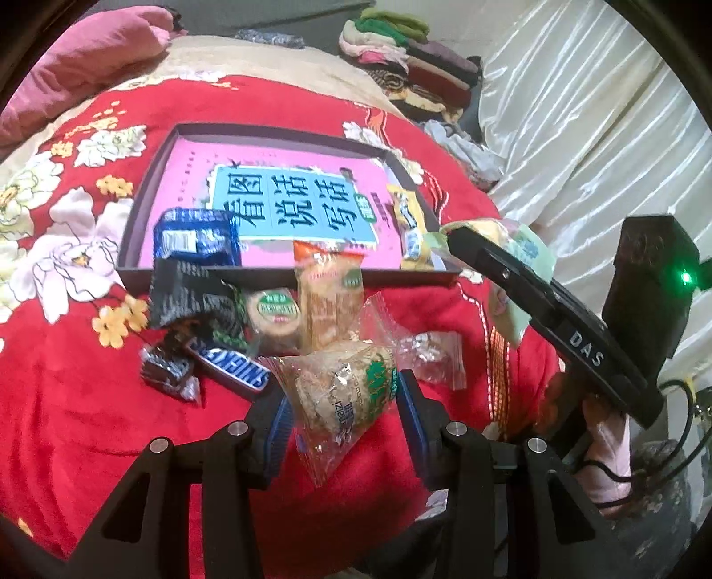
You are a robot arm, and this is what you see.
how far behind the point at (383, 393), depth-wise, is the point at (174, 404)? [mm] Leave out the unit.
=> 29
How far does the camera sit from the point at (551, 236)? [mm] Leave out the unit.
=> 1250
how far between the point at (475, 462) and the point at (383, 393)
[mm] Leave out the unit.
=> 52
how far past the point at (252, 458) is the point at (457, 357), depth-wise
[mm] Leave out the unit.
=> 147
